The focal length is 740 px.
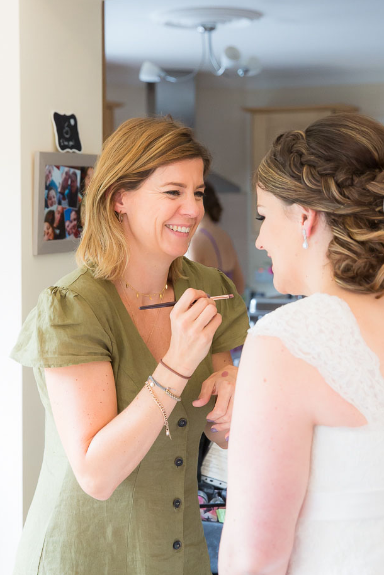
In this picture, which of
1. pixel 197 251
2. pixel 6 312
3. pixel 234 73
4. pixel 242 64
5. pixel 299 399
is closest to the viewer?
pixel 299 399

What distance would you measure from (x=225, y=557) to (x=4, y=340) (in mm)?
1135

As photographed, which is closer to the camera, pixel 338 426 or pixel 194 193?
pixel 338 426

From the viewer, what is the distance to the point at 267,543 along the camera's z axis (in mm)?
1012

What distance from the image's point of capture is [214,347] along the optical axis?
1.58m

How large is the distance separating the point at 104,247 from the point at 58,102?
0.85 meters

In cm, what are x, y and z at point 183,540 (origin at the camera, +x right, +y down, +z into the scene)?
(-2, 49, 144)

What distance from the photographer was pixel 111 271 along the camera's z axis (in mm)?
1439

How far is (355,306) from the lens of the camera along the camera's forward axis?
103 centimetres

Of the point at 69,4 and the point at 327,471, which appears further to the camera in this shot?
the point at 69,4

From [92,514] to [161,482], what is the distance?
140 mm

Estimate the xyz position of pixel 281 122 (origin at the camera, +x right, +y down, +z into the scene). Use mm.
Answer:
(818, -1509, 6783)

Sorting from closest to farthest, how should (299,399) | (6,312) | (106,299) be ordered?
(299,399) < (106,299) < (6,312)

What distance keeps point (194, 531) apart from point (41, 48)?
134 cm

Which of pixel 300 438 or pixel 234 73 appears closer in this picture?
pixel 300 438

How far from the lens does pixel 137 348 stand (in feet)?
4.66

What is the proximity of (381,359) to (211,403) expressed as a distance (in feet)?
1.91

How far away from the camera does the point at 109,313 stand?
4.60ft

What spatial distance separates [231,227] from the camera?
7.34 metres

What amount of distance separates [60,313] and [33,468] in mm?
889

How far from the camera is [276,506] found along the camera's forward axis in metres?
1.00

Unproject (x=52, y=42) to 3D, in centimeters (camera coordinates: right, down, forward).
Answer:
(-39, -68, 208)

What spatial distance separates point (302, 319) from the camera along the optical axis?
1.01 metres
